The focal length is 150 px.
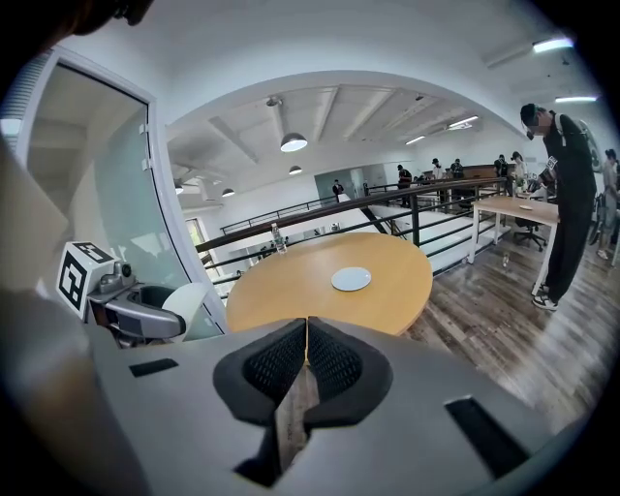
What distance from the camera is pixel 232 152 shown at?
14.501 ft

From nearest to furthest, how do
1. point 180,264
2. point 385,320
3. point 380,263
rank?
point 385,320
point 380,263
point 180,264

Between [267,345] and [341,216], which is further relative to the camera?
[341,216]

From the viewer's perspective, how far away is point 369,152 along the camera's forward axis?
6369 mm

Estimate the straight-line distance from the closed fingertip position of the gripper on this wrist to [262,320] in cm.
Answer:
44.9

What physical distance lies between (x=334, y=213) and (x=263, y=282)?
2.732ft

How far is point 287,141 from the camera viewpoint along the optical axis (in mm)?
2407

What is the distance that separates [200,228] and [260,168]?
3.853 meters

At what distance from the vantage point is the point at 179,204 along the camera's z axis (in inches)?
38.73

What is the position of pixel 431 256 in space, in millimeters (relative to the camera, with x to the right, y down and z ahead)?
(1456, 157, 1452)

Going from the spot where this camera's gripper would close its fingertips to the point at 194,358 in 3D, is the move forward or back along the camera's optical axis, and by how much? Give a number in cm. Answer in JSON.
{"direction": "back", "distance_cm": 6.3}

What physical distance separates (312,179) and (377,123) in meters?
3.744

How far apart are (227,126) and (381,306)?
16.173 feet

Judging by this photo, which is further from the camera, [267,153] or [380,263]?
[267,153]

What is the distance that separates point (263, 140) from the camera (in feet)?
15.134

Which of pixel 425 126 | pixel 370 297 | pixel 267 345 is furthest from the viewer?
pixel 425 126

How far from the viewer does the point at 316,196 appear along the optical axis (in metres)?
6.722

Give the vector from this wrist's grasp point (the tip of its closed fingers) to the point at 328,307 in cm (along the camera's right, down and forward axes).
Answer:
(6.9, 15.7, 34.5)

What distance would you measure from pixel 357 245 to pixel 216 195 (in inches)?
196.47

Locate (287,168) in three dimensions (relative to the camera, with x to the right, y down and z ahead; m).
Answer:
(-1.020, -3.405, 6.169)

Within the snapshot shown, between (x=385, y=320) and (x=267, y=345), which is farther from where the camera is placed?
(x=385, y=320)

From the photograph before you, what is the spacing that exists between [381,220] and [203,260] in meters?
6.655

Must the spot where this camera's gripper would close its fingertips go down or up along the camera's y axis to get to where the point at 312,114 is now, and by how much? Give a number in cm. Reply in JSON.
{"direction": "up", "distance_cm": 432.2}

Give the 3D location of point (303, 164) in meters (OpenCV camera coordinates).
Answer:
(-0.277, -3.612, 6.214)

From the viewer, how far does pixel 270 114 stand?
3.286m

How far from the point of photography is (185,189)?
11.190 feet

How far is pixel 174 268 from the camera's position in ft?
3.041
